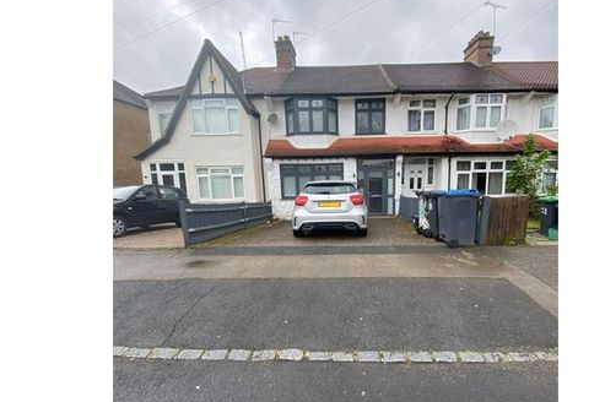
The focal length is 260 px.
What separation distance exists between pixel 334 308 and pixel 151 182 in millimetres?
11881

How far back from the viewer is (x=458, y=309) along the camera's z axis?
9.34 feet

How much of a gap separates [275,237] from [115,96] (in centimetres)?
1762

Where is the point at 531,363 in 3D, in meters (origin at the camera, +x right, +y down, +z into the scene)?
(1.94, 1.38, 1.97)

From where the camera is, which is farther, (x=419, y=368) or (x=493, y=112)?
(x=493, y=112)

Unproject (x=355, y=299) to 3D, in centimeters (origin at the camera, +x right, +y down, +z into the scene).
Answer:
(67, 125, 323)

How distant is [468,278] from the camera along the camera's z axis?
3651 millimetres

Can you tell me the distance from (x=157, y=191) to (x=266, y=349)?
7988 mm

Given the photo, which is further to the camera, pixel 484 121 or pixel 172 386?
pixel 484 121

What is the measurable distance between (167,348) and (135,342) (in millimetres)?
389

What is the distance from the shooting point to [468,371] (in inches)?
76.1

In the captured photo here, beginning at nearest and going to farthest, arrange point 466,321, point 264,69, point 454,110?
point 466,321 → point 454,110 → point 264,69

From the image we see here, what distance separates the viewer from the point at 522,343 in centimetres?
220

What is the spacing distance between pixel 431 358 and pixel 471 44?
16704mm

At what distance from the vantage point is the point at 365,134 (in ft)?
37.8

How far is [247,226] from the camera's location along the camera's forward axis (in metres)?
9.02

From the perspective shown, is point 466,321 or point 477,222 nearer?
point 466,321

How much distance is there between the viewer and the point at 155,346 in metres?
2.69

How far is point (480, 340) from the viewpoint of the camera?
230cm

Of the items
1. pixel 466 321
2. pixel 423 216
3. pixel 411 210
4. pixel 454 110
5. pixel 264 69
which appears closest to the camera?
pixel 466 321

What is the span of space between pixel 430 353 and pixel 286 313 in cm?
157

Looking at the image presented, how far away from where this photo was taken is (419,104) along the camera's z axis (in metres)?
11.2

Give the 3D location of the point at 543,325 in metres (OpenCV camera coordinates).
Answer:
(2.51, 1.30, 2.43)
